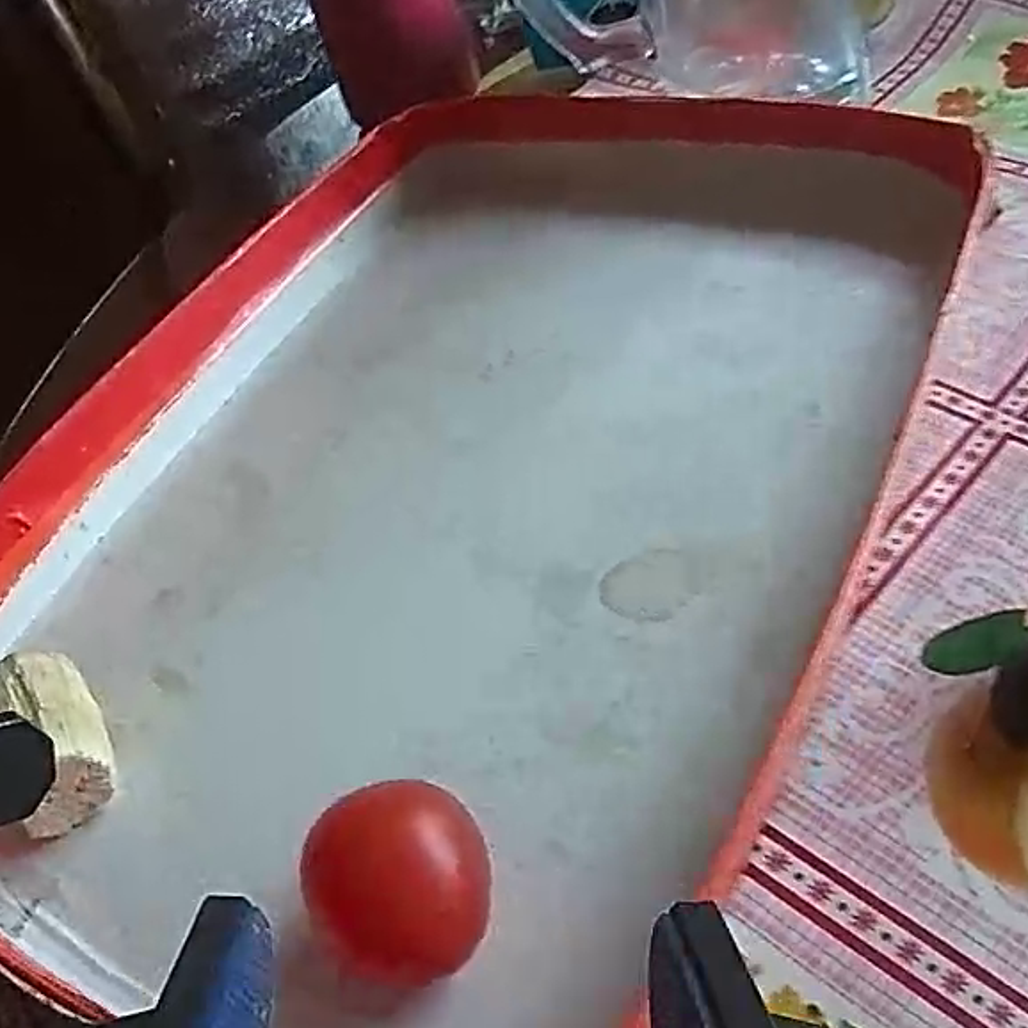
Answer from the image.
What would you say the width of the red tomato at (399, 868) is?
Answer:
3.0 centimeters
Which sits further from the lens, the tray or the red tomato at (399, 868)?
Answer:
the tray
